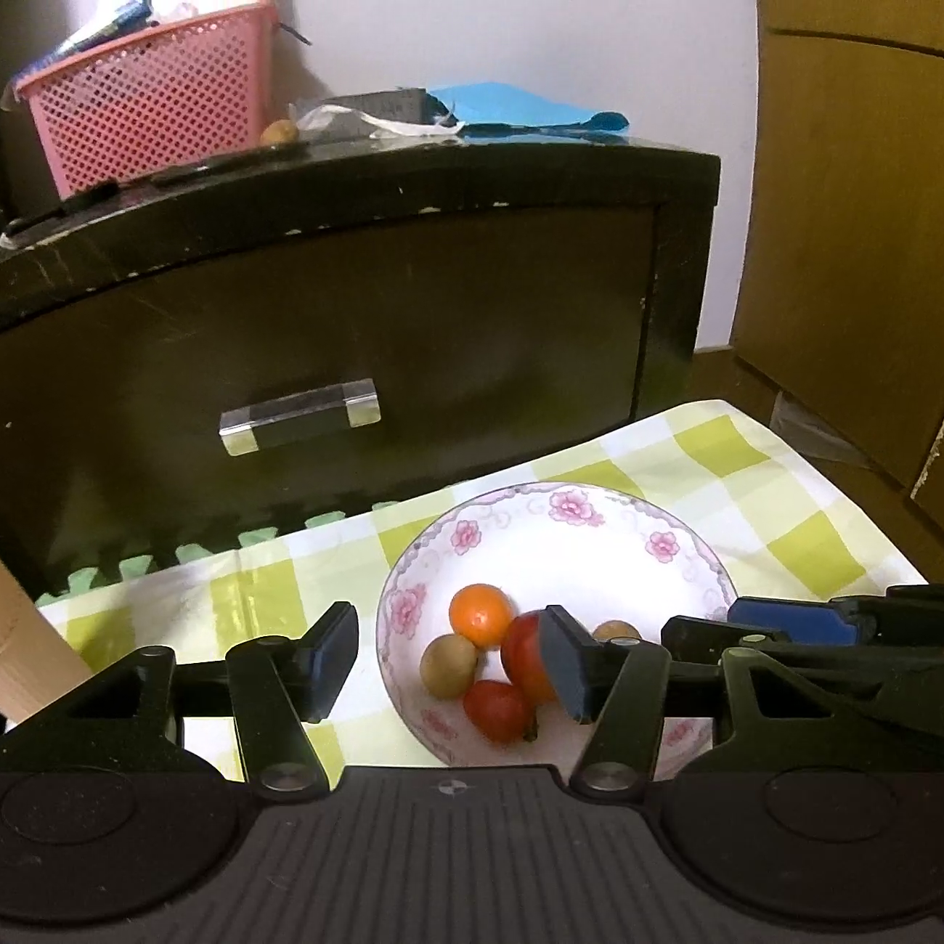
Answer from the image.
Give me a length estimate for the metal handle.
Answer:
3.5 inches
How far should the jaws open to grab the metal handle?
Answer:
1.0 inches
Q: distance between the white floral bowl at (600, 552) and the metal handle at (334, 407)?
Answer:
6.8 inches
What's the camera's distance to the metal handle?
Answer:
11.5 inches
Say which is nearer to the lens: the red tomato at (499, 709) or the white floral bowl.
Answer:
the red tomato
